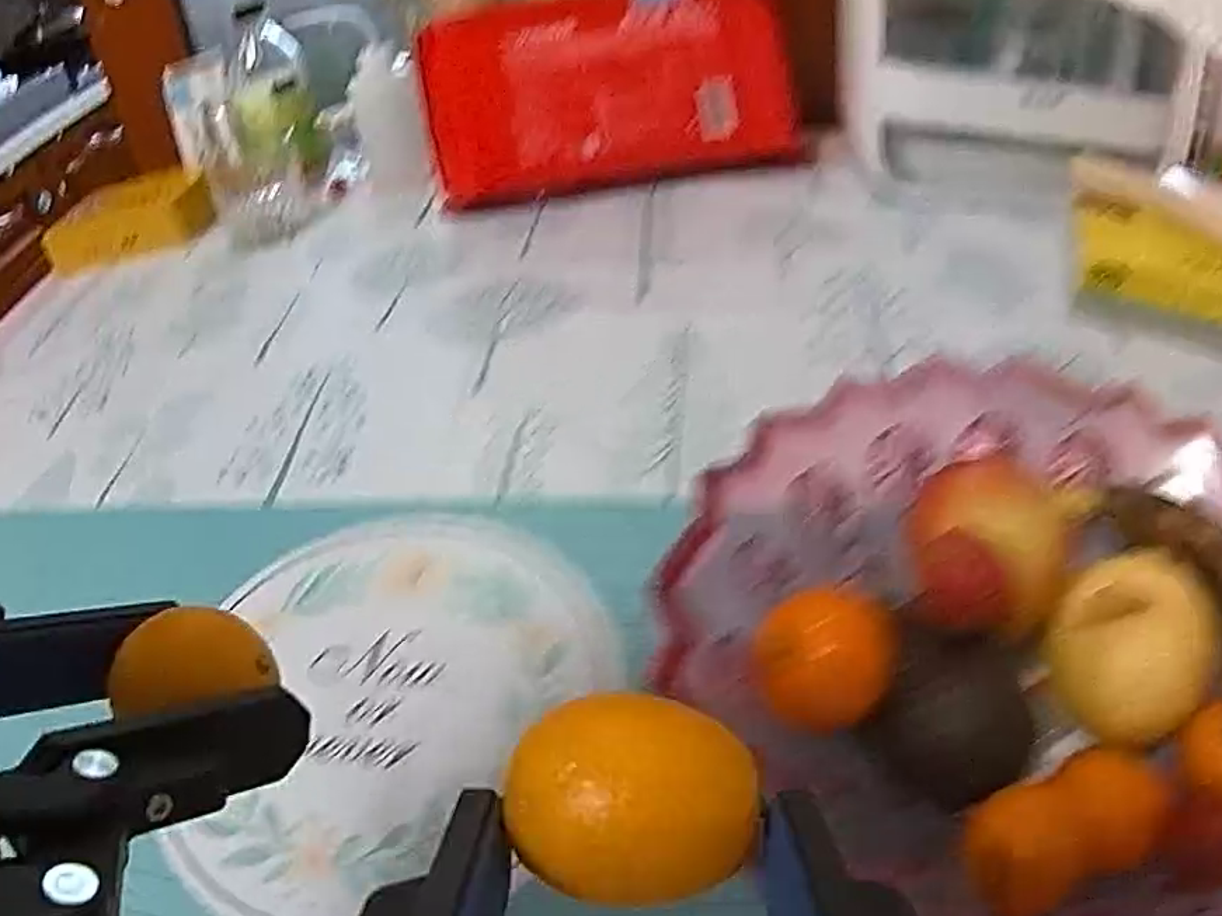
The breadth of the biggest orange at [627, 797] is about 4 centimetres.
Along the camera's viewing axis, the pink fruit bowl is 32 centimetres out.
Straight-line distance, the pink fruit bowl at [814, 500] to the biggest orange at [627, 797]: 23 centimetres.
